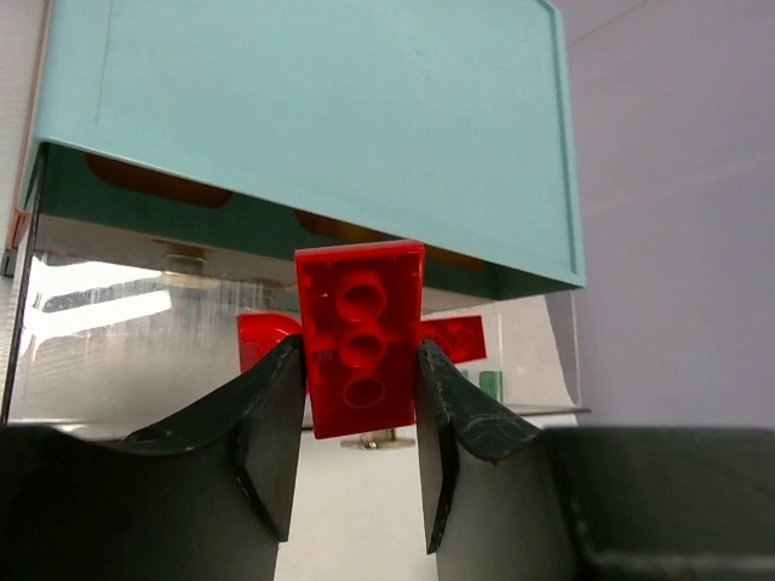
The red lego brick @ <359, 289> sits 3.0 cm from the gripper's fingertips.
